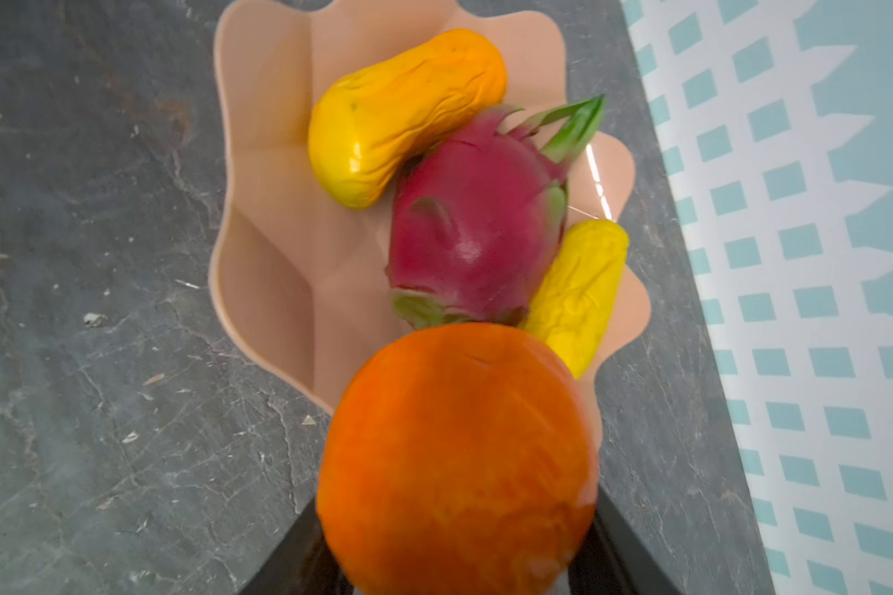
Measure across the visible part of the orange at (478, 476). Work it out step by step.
Actual span: about 5.5 cm
Opposite edges: (324, 451), (595, 496)
Span in the image = sqrt((595 - 324)^2 + (496 - 451)^2) = 275 px
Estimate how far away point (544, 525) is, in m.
0.067
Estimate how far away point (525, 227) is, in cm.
16.3
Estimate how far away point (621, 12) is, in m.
0.422
